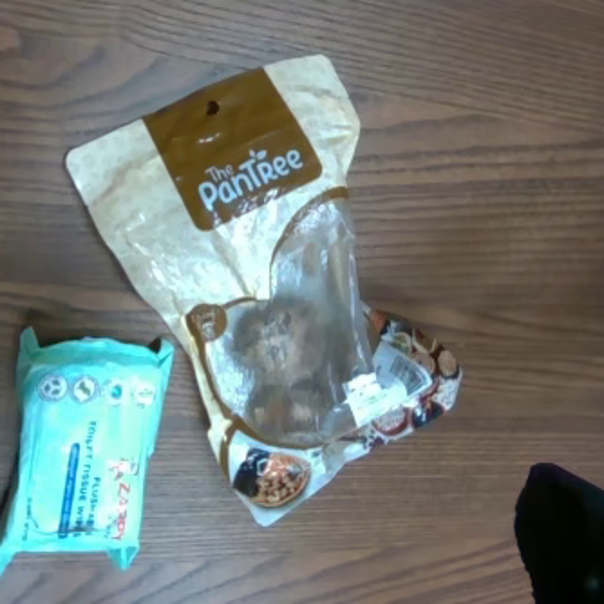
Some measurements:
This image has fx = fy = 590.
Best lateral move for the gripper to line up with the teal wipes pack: left.
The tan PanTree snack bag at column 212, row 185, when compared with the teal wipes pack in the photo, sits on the right.
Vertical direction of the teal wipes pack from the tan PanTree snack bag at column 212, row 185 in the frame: down
